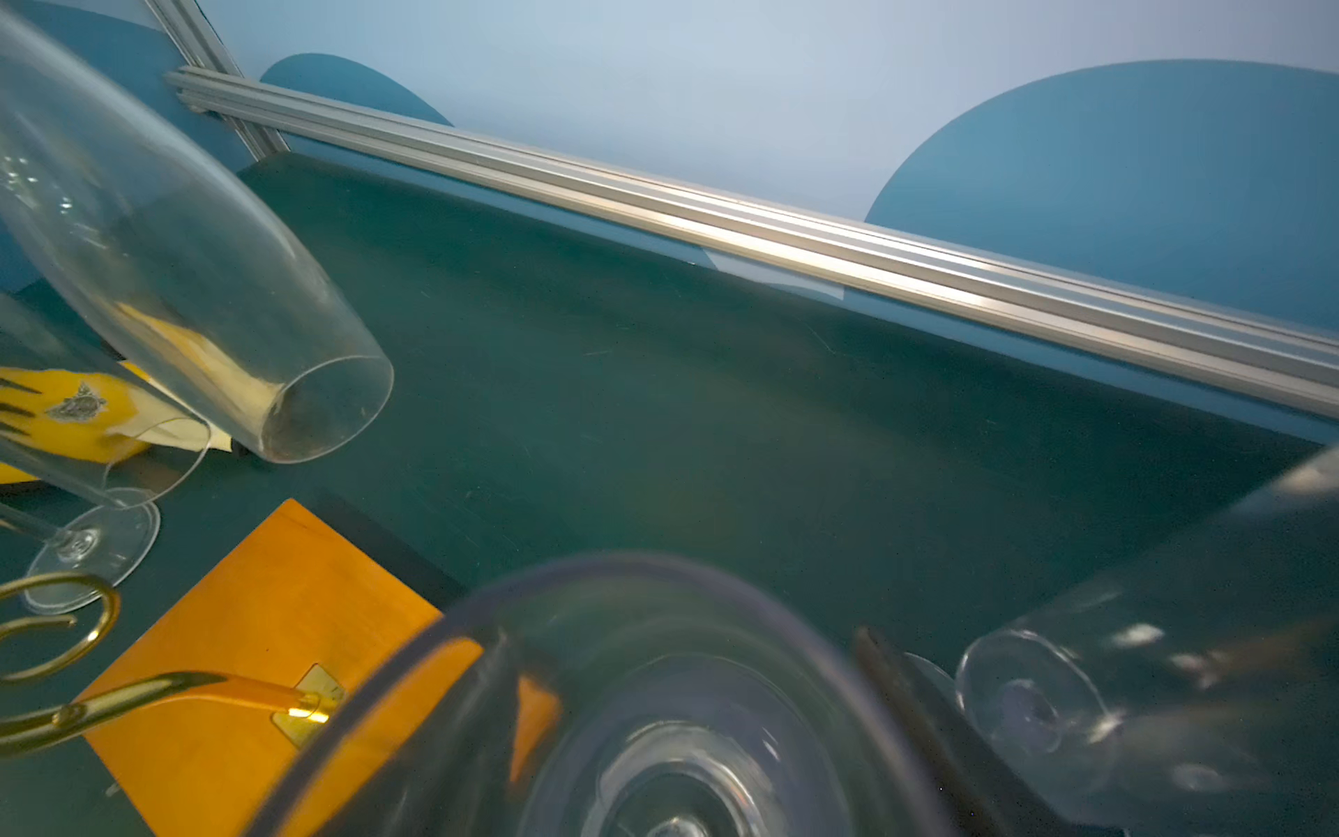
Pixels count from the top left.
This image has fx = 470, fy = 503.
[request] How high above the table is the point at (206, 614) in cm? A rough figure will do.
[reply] About 2 centimetres.
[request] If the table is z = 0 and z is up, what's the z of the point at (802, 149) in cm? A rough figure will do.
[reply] About 12 centimetres.
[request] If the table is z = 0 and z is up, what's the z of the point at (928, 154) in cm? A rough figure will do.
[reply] About 13 centimetres.
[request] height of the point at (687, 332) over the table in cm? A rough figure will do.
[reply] About 0 centimetres.
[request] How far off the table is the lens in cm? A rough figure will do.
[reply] About 28 centimetres.
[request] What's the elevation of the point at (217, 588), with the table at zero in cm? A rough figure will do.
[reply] About 2 centimetres.
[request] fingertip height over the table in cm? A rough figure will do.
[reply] About 18 centimetres.
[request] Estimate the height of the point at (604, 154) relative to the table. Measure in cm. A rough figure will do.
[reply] About 8 centimetres.
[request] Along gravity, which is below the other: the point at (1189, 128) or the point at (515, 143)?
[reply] The point at (515, 143).
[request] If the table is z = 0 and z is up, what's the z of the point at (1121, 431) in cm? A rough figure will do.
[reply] About 0 centimetres.
